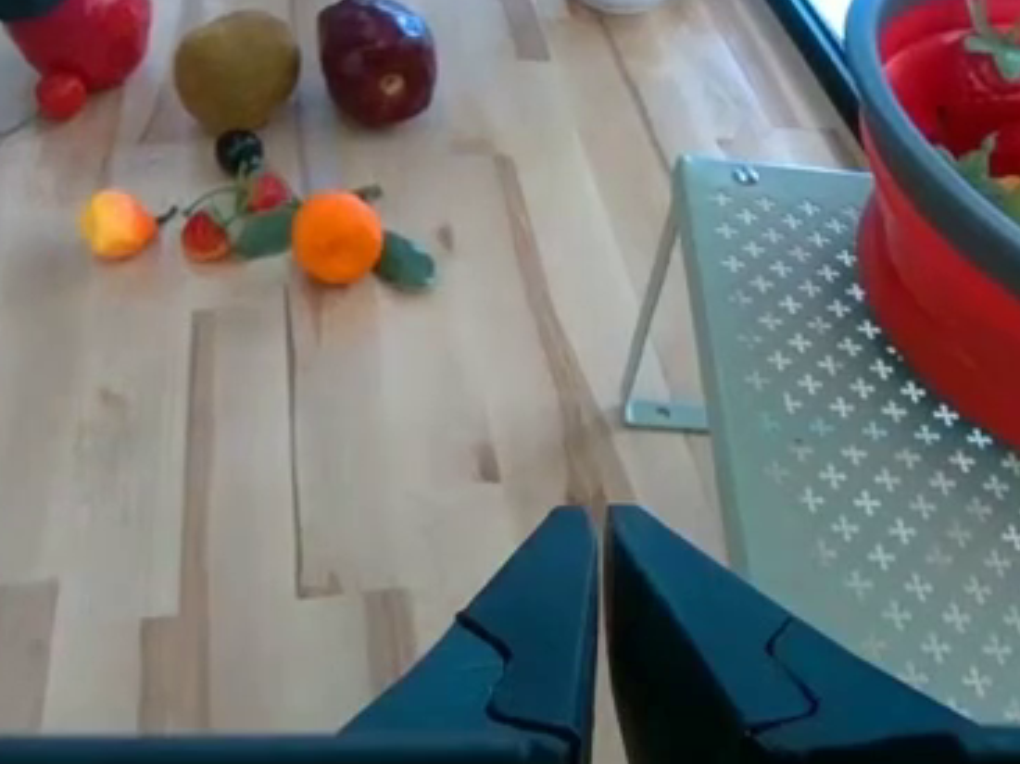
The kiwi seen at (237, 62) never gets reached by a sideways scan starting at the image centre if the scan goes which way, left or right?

right

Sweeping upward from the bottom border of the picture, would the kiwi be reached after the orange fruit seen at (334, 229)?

yes

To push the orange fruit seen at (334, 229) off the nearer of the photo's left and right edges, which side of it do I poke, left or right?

right

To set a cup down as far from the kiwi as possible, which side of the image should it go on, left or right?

right

